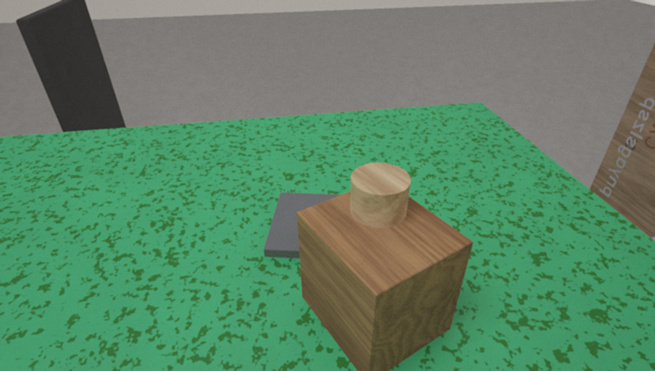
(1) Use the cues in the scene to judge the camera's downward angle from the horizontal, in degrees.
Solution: 34
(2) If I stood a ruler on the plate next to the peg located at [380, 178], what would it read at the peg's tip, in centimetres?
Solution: 2.2
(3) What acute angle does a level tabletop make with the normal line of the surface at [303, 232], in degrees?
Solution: 0
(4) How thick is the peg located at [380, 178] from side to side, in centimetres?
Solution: 3.2
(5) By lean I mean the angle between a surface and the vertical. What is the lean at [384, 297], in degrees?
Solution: 0
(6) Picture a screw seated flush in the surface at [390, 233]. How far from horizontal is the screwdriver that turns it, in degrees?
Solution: 90
